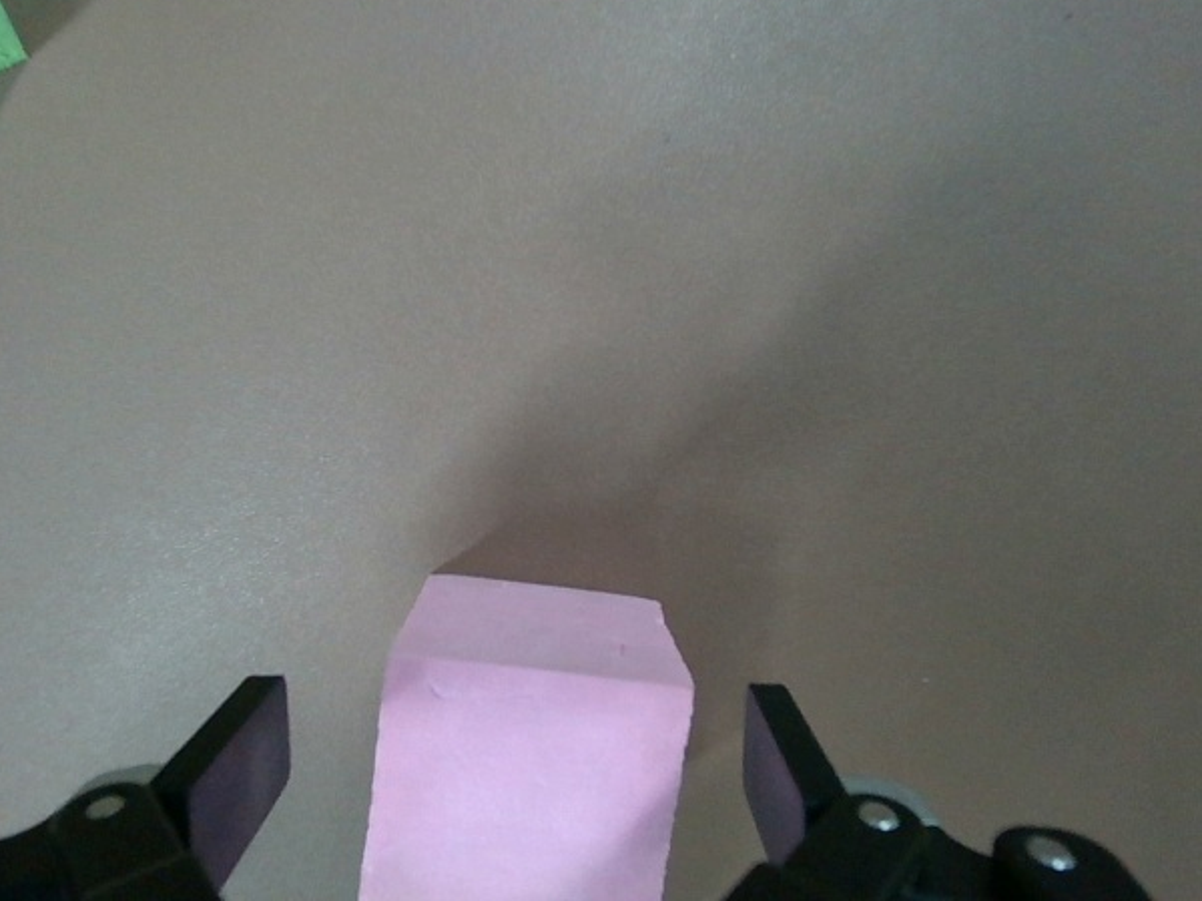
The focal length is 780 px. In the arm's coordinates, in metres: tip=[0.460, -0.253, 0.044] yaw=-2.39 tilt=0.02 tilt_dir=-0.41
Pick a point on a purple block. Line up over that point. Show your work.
Purple block: at (540, 701)
Going straight down, the gripper lands at: (517, 722)
Gap right in the image ≈ 0.005 m
Gap up in the image ≈ 0.008 m
Image right, in the arm's axes = (cos(yaw), sin(yaw)) = (cos(-2.39), sin(-2.39)) = (-0.731, -0.683)
Image up, in the arm's axes = (-sin(yaw), cos(yaw)) = (0.683, -0.731)
Move = gap right * image right + gap up * image up = 0.005 * (-0.731, -0.683) + 0.008 * (0.683, -0.731) = (0.002, -0.009) m
New position = tip + move = (0.460, -0.253) + (0.002, -0.009) = (0.462, -0.262) m
Distance to move = sqrt(0.002^2 + (-0.009)^2) = 0.009 m
Lined up before moving (within 0.02 m)? 0.009 < 0.02, so yes
